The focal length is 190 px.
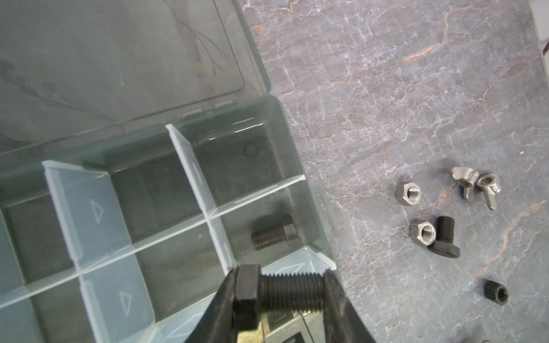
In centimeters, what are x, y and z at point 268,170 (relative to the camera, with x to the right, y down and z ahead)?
(-1.2, 0.1, 19.0)

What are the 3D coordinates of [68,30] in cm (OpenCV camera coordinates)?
(-18.3, -11.1, 16.5)

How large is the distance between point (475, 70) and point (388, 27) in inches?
5.79

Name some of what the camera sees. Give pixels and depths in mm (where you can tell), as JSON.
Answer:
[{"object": "black screw", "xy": [292, 292], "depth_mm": 85}, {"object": "lid", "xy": [119, 59], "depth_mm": 171}, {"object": "pale divider", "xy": [296, 264]}]

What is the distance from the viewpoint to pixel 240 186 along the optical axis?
0.596 feet

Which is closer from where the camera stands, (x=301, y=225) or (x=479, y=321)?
(x=301, y=225)

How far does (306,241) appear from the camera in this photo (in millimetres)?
189

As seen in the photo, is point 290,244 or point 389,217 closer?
point 290,244

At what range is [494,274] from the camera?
245 mm

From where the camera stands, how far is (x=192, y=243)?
16.8 cm

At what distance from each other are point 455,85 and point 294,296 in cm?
33.2

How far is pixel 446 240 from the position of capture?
0.701 feet

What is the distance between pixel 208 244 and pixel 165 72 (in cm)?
15.4

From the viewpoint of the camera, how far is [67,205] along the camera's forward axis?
0.112 meters

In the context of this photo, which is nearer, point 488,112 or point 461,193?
point 461,193

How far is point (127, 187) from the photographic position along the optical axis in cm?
16.2

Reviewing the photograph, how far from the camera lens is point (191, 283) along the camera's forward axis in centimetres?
16.5

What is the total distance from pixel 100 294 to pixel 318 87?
238mm
